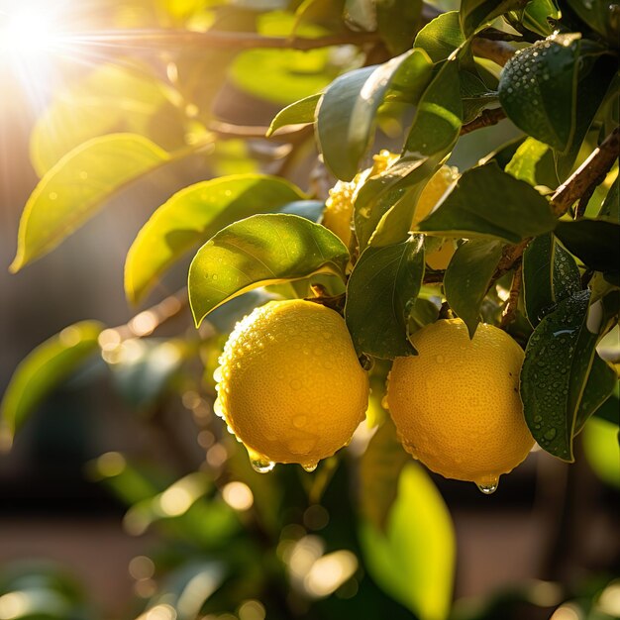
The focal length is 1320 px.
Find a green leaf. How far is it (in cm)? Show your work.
Location: (198, 222)
Opposite edges: (125, 267), (273, 176)
Size in pixels = sqrt((273 - 125)^2 + (267 - 176)^2) = 174 px
True size ≈ 8.2 cm
Distance from the camera = focal length * true size / size in pixels = 1320 * 8.2 / 174 = 62.2 cm
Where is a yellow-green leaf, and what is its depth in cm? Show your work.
Location: (81, 189)
Opposite edges: (10, 266), (145, 138)
Size in pixels = sqrt((145 - 10)^2 + (266 - 138)^2) = 186 px
True size ≈ 9.4 cm
Distance from the camera = focal length * true size / size in pixels = 1320 * 9.4 / 186 = 66.7 cm
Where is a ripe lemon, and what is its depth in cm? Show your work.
Location: (290, 383)
Opposite edges: (288, 300), (294, 461)
Size in pixels = sqrt((294 - 288)^2 + (461 - 300)^2) = 161 px
True size ≈ 5.9 cm
Distance from the camera = focal length * true size / size in pixels = 1320 * 5.9 / 161 = 48.4 cm
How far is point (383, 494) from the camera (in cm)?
70.7
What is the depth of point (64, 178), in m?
0.667
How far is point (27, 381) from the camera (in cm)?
87.2
